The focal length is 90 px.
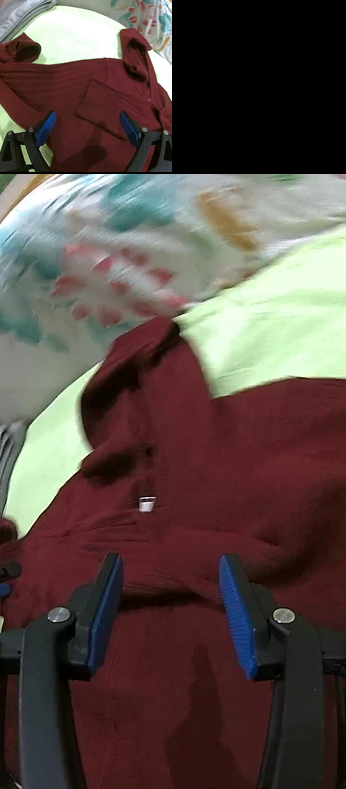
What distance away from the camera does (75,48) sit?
0.196 metres

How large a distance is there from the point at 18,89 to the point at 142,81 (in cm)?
30.1

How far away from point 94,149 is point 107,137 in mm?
33

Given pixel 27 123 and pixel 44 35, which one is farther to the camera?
pixel 44 35

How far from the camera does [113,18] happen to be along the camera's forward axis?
302mm

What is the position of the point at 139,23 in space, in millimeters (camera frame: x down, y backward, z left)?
(-318, -274, -264)

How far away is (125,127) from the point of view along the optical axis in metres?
0.086

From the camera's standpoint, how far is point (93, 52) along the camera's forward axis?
20.7cm

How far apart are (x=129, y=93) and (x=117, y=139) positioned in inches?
3.93

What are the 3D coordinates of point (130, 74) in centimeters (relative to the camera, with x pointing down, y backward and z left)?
(-3.4, -21.1, -12.1)

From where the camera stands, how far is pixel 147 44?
26.7 centimetres

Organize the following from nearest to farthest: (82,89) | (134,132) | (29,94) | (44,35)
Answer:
(134,132) < (29,94) < (82,89) < (44,35)

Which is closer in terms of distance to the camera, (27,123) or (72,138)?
(27,123)

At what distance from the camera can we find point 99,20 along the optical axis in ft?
0.875

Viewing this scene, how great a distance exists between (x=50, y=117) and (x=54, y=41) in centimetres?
17.9

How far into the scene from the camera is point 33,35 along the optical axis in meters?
0.172

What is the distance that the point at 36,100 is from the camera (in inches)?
4.91

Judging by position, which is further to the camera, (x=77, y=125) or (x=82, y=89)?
(x=82, y=89)

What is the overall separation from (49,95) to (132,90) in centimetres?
18.4

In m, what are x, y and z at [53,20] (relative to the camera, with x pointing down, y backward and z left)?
(-0.222, -0.207, 0.111)

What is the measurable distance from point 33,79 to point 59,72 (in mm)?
52

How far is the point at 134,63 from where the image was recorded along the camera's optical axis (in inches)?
8.51

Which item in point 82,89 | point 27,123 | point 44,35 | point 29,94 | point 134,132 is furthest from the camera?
point 44,35
